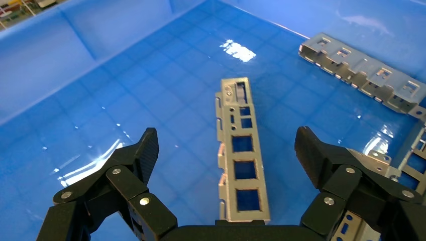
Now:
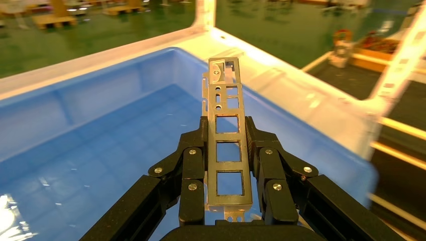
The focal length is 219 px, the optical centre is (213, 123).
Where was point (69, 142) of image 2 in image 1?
[96, 80]
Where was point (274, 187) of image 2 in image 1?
on the gripper
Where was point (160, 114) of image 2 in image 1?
[198, 36]
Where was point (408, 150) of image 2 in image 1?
out of view
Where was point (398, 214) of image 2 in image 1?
out of view
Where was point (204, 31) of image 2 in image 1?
out of view
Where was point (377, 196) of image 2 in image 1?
out of view
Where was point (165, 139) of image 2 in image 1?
[206, 64]
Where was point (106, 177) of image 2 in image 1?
[140, 114]
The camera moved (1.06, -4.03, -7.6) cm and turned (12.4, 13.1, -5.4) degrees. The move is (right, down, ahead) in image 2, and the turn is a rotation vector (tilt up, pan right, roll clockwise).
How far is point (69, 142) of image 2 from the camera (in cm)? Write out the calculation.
In image 1: (96, 80)
Lens distortion: small
Corrected for the turn = (96, 80) rotated by (-12.4, -13.1, 5.4) degrees = (29, 110)
Parallax in x = 29 − 69 = -40 px
Pixels from centre = 29 − 213 = -184 px
Depth = (focal length × move right − pixels from centre × move ahead) / parallax = (219 × 1.06 − (-184) × (-7.6)) / (-40) = (232.14 − 1398.4) / (-40) = -1166.26 / (-40) = 29.2 cm
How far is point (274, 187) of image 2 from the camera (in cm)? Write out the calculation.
In image 1: it moves with the camera, so can't triangulate
Depth ≈ 9.4 cm
